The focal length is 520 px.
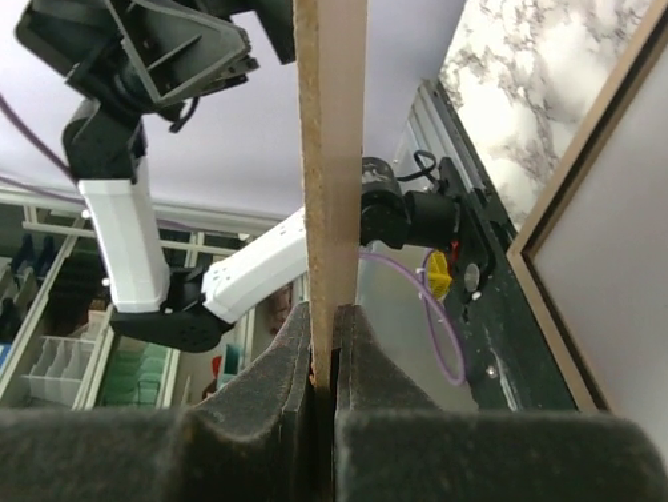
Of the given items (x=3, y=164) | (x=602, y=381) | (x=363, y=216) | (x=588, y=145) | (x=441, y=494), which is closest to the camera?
(x=441, y=494)

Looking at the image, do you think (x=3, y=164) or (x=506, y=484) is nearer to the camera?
(x=506, y=484)

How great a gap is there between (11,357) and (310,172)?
247.6 cm

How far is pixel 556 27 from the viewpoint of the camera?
1.475ft

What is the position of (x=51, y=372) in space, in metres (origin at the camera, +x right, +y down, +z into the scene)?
(-1.181, 0.506, 2.220)

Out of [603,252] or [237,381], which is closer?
[237,381]

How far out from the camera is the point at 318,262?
0.093m

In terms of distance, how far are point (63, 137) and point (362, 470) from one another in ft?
1.665

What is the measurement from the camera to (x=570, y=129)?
41.5cm

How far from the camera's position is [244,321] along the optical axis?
2678 mm

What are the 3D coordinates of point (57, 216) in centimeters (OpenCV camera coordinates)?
(-143.8, -18.0, 276.3)

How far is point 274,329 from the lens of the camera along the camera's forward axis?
3022 mm

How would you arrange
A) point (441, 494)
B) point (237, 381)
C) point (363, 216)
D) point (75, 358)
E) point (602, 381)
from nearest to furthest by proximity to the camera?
1. point (441, 494)
2. point (237, 381)
3. point (602, 381)
4. point (363, 216)
5. point (75, 358)

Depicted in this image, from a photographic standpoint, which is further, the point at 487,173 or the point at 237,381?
the point at 487,173

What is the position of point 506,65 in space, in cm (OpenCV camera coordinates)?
(18.0, -19.3, 53.4)

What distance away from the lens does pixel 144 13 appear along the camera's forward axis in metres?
0.347

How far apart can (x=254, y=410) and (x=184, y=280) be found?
591 millimetres

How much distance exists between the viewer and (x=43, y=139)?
2.654 ft

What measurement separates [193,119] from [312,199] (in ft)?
2.572

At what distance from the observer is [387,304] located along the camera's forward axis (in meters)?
0.819

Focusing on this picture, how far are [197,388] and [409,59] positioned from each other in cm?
211.9

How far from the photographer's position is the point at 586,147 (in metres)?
0.370

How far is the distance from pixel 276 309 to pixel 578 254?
2739 mm
